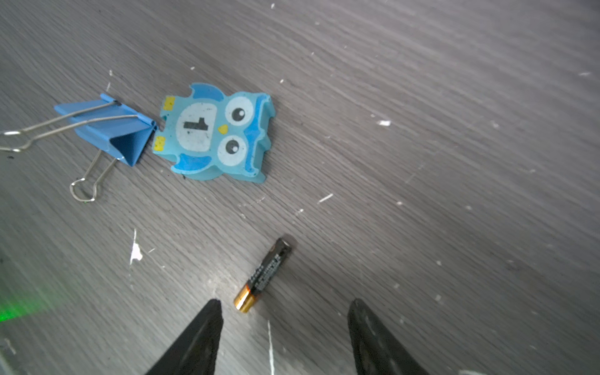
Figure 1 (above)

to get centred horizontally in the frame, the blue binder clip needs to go right.
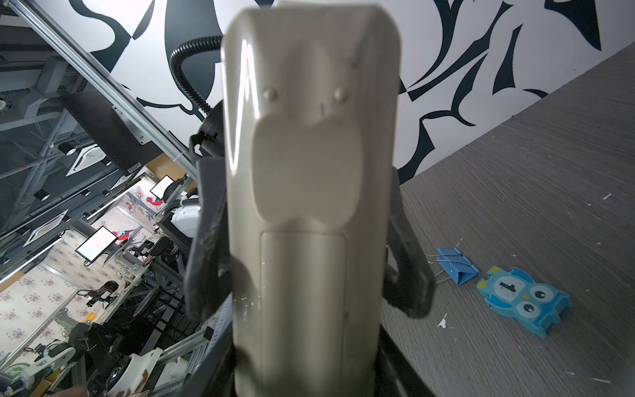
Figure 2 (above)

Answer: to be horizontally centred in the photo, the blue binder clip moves left.
